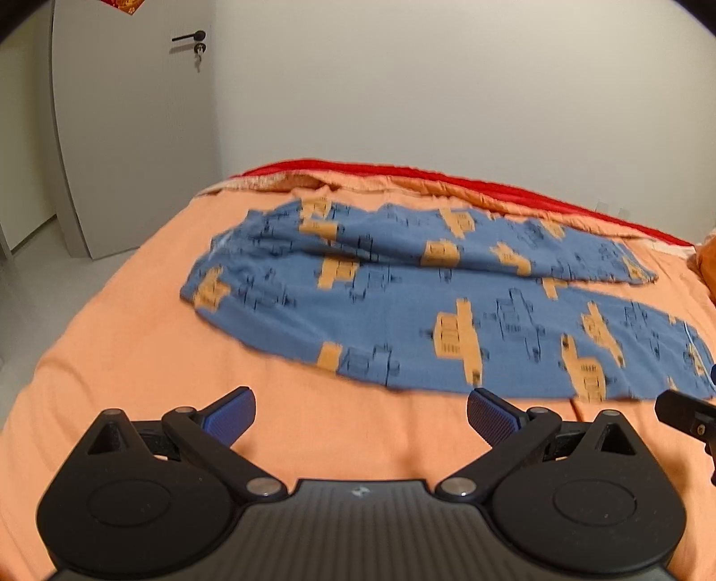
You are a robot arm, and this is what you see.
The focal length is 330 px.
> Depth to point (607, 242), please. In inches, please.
18.6
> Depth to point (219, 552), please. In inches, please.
1.6
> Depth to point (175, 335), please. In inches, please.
11.2
